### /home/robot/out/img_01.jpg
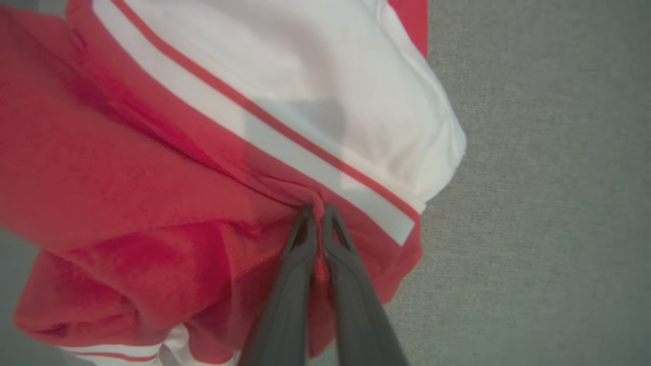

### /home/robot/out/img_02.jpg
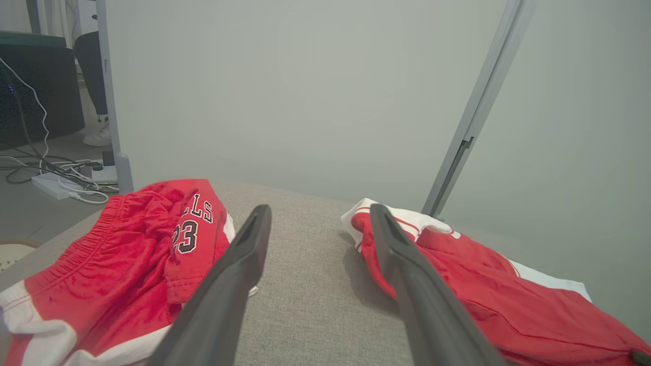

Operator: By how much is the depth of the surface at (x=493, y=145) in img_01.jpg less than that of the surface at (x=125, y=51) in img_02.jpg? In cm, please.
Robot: 45.4 centimetres.
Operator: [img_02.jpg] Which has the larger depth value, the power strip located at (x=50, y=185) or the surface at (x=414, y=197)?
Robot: The power strip located at (x=50, y=185).
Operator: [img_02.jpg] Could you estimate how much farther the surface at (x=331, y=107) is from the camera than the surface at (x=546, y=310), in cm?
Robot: ~42.4 centimetres.
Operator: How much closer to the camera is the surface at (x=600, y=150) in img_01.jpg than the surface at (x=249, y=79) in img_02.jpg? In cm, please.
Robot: 46.7 centimetres.
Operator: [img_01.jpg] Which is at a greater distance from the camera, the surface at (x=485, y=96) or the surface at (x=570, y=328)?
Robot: The surface at (x=570, y=328).
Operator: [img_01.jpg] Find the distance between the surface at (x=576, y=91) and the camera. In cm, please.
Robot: ~16.4 centimetres.
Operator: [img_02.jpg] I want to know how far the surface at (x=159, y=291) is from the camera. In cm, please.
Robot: ~21.0 centimetres.
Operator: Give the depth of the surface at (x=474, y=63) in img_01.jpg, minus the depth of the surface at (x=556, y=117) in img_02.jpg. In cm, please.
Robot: -49.7 centimetres.
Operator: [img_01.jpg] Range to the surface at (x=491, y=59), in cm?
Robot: ~15.5 centimetres.
